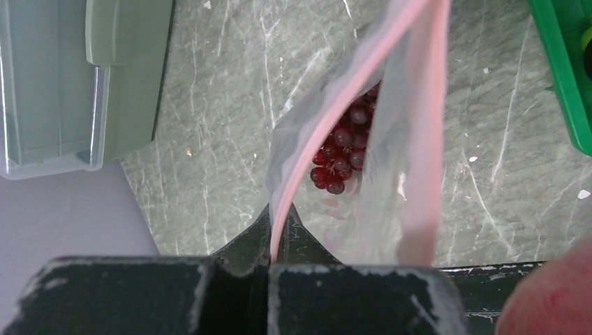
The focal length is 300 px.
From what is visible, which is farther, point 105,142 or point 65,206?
point 65,206

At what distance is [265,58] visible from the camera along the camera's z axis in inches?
16.03

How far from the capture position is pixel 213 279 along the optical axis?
0.121 feet

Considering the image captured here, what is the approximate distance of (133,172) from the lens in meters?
0.585

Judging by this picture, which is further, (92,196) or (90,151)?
(92,196)

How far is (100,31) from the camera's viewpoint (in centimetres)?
34.3

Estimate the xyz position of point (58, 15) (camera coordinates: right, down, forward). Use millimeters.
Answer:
(-255, -167, 322)

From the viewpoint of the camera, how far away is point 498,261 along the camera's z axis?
356 mm

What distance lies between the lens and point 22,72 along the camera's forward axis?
32.0 centimetres

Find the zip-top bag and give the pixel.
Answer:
[387,174]

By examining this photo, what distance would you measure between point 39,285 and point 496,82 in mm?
379

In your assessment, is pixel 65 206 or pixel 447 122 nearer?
pixel 447 122

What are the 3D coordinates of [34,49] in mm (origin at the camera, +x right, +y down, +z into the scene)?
(-279, -128, 319)

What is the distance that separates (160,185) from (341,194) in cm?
34.8

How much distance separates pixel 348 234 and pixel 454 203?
14.6 centimetres

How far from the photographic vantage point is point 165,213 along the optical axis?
0.580 meters

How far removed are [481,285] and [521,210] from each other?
0.108 meters

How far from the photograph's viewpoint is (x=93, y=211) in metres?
0.558
